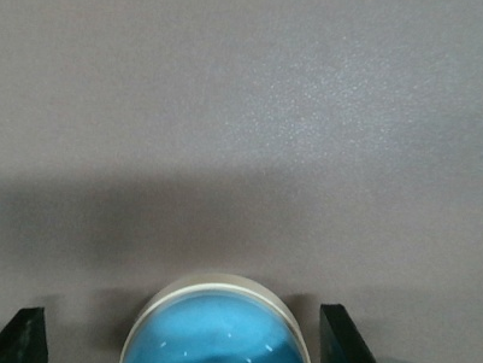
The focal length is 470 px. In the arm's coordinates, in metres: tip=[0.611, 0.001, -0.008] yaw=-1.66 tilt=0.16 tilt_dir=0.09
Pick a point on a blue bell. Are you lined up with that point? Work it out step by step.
Blue bell: at (215, 353)
Going straight down, the gripper lands at: (182, 315)
Gap right in the picture ≈ 0.012 m
Gap up in the picture ≈ 0.001 m
Picture right, in the arm's axes = (cos(yaw), sin(yaw)) = (cos(-1.66), sin(-1.66)) = (-0.089, -0.996)
Picture up, in the arm's axes = (-sin(yaw), cos(yaw)) = (0.996, -0.089)
Move = gap right × picture right + gap up × picture up = 0.012 × (-0.089, -0.996) + 0.001 × (0.996, -0.089) = (0.000, -0.012) m
New position = tip + move = (0.611, 0.001) + (0.000, -0.012) = (0.611, -0.011) m
Distance to move = √(0.000² + (-0.012)²) = 0.012 m
Lined up (within 0.02 m)? 0.012 < 0.02, so yes
